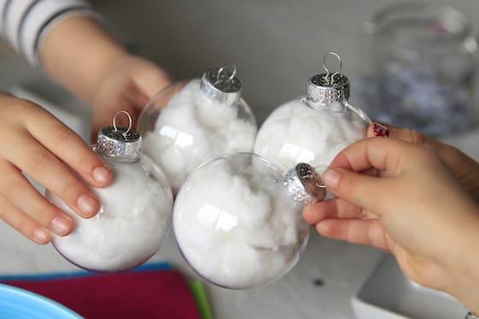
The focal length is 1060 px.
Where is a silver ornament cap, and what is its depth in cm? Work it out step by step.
Location: (328, 85)
Opposite edges: (317, 103), (341, 61)
Size in the image = sqrt((341 - 317)^2 + (103 - 61)^2) = 48 px
True size ≈ 2.6 cm
Distance from the camera = focal length * true size / size in the image = 1060 * 2.6 / 48 = 57.4 cm
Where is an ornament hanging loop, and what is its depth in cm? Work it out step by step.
Location: (328, 72)
Opposite edges: (329, 82), (333, 51)
Size in the image = sqrt((333 - 329)^2 + (82 - 51)^2) = 31 px
True size ≈ 1.7 cm
Distance from the camera = focal length * true size / size in the image = 1060 * 1.7 / 31 = 58.1 cm
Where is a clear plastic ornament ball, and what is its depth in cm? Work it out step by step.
Location: (121, 209)
Opposite edges: (100, 271), (139, 136)
Size in the image = sqrt((139 - 100)^2 + (271 - 136)^2) = 141 px
True size ≈ 7.3 cm
Distance from the camera = focal length * true size / size in the image = 1060 * 7.3 / 141 = 54.9 cm
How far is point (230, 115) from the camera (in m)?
0.599
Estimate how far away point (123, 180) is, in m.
0.544
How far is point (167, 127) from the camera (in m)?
0.594
